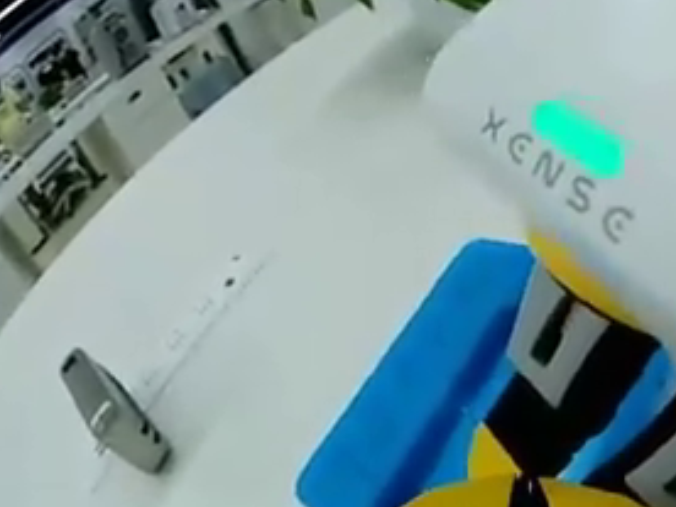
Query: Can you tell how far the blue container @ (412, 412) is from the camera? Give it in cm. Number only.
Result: 25.4
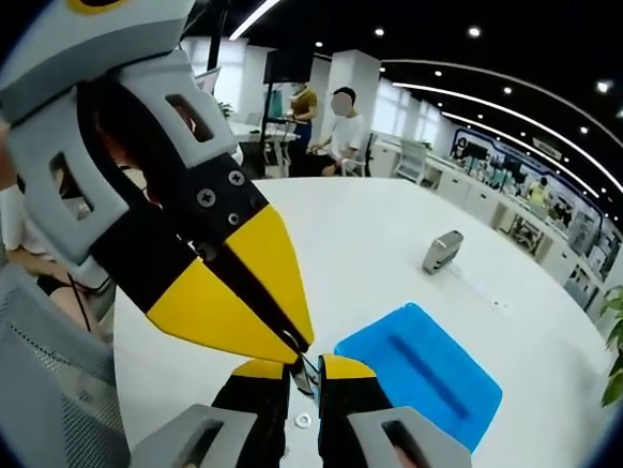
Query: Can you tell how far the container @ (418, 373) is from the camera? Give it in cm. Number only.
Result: 20.1
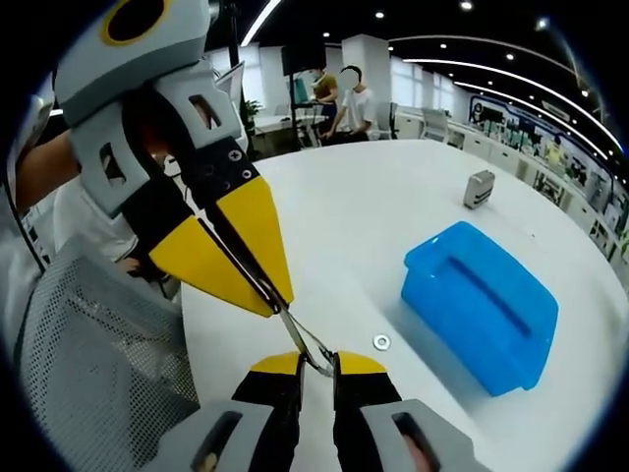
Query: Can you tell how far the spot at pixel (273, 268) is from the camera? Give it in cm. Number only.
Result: 7.1
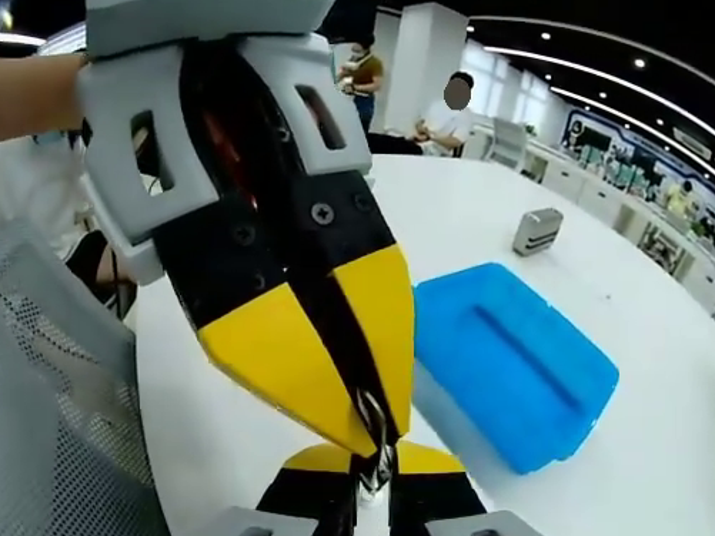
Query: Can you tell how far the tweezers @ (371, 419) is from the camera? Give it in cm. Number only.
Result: 7.0
